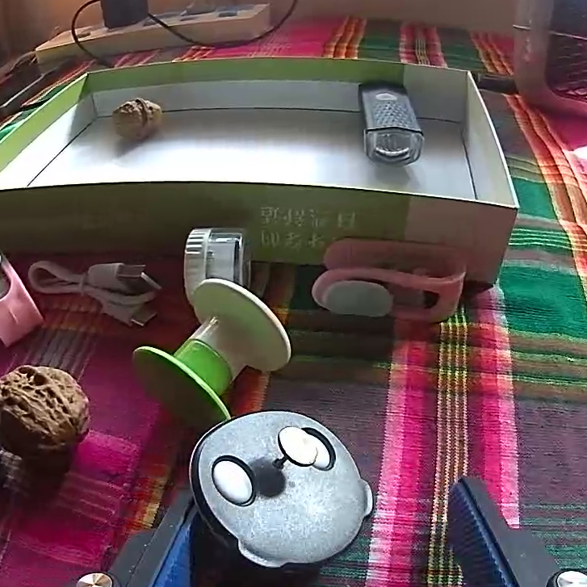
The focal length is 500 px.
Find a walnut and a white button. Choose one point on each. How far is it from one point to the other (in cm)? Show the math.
Walnut: at (38, 408), depth ≈ 11.6 cm
White button: at (231, 477), depth ≈ 10.4 cm
Gap in the image plane ≈ 5.7 cm
Depth gap = 11.6 - 10.4 = 1.2 cm
Total distance = √(gap in the image plane² + depth gap²) = √(5.7² + 1.2²) = 5.8 cm
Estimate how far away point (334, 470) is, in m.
0.113
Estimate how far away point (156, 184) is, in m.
0.157
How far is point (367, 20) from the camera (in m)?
0.455
